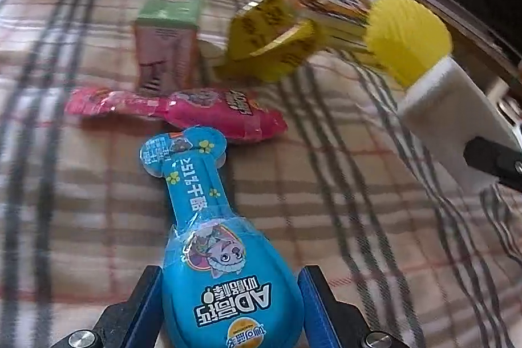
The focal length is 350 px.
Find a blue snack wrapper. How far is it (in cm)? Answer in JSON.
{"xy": [224, 295], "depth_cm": 10.3}
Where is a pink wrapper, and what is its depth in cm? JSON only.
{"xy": [184, 107], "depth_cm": 15.8}
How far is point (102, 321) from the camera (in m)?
0.087
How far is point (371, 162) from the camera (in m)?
0.198
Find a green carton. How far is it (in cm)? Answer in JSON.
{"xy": [170, 33], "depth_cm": 15.6}
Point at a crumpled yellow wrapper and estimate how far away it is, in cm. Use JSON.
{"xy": [270, 39], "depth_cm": 18.9}
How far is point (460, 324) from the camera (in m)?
0.145
